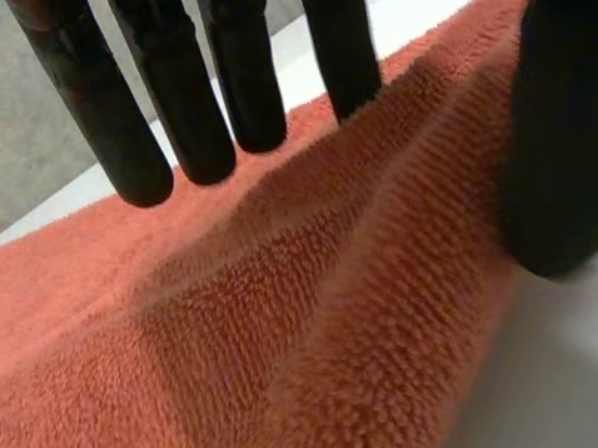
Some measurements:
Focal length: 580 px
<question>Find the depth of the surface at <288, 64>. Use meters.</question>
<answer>Around 0.461 m.</answer>
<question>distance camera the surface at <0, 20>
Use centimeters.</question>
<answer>Roughly 48.2 cm from the viewpoint.</answer>
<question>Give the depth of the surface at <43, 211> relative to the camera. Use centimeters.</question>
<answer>50.1 cm or so.</answer>
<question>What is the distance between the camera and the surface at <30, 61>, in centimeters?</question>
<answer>Its depth is about 49.7 cm.</answer>
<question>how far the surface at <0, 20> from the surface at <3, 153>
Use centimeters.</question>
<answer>Close to 10.9 cm.</answer>
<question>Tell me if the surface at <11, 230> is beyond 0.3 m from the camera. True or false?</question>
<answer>True</answer>
